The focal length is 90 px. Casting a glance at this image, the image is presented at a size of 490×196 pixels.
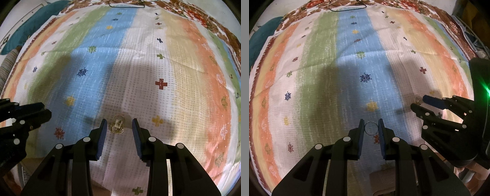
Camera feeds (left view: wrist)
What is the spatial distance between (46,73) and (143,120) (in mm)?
235

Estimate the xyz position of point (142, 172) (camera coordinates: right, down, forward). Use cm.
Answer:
(3.0, 10.2, 9.7)

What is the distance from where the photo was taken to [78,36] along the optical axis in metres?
0.213

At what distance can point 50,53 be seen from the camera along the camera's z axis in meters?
0.199

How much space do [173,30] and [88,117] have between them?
0.329 metres

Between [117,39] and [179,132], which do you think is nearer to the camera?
[179,132]

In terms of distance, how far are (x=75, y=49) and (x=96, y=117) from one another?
0.176m

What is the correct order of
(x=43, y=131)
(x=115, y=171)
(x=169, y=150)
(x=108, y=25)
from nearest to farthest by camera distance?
(x=169, y=150) < (x=115, y=171) < (x=43, y=131) < (x=108, y=25)

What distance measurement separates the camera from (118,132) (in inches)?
4.77

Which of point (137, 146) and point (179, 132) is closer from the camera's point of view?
point (137, 146)

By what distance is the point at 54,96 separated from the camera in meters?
0.149

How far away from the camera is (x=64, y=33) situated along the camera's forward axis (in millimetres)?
234

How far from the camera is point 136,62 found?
157 millimetres

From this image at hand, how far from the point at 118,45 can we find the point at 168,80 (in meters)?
0.120

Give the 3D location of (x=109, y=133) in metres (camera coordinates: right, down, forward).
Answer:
(-0.015, 0.048, 0.122)

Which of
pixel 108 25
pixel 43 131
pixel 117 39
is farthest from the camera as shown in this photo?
pixel 108 25

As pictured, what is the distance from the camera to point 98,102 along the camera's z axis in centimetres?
13.9

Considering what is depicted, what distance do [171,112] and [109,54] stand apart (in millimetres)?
151

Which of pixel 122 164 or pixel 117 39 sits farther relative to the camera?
pixel 117 39

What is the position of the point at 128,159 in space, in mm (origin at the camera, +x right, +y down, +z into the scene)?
(11, 82, 107)

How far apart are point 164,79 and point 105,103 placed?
0.334ft

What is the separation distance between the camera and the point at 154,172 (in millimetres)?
43

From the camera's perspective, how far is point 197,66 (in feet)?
0.494
